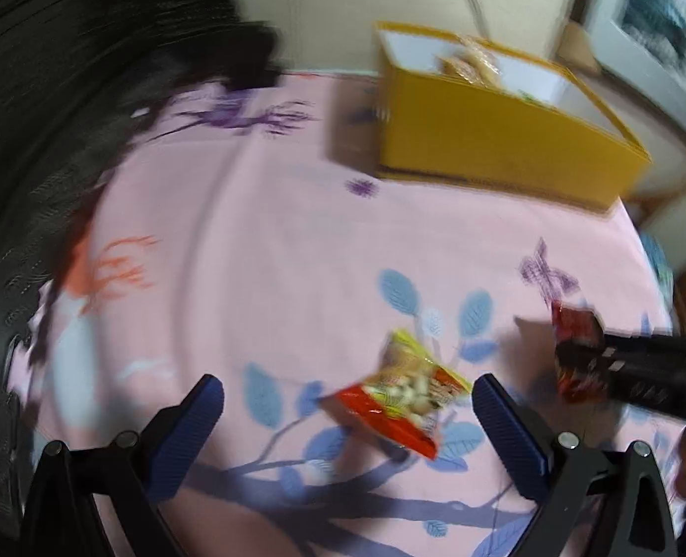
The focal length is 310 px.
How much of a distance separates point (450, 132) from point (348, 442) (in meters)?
0.26

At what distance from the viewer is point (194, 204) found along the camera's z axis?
0.906 feet

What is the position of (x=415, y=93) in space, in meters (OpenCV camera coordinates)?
(0.057, -0.149, 0.208)

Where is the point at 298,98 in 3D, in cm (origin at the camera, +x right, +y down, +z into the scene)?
(-6.6, -26.7, 39.3)

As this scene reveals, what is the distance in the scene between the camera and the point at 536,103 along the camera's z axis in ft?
0.63

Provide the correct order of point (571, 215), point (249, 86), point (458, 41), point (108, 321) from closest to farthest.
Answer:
point (108, 321) < point (571, 215) < point (458, 41) < point (249, 86)

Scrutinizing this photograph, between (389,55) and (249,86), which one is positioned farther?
(249,86)

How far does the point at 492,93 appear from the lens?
0.20m

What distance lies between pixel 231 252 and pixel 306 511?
0.21 metres

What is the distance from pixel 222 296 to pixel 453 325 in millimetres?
180

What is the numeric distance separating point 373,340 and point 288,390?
69 mm

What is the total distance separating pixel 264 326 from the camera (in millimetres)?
216

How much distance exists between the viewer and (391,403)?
0.17 meters

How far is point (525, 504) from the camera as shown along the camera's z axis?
0.15 m

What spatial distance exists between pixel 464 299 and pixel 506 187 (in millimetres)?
149

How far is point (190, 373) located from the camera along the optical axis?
7.63 inches

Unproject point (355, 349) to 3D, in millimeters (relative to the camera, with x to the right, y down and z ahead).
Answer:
(9, 50, 210)

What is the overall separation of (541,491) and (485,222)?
26.5 cm

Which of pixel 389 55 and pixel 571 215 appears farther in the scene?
pixel 571 215

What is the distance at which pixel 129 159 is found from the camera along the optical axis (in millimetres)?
307

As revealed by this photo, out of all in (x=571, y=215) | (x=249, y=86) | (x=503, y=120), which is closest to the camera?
(x=503, y=120)

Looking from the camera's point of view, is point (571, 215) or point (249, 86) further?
point (249, 86)

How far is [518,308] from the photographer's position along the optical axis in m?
0.23
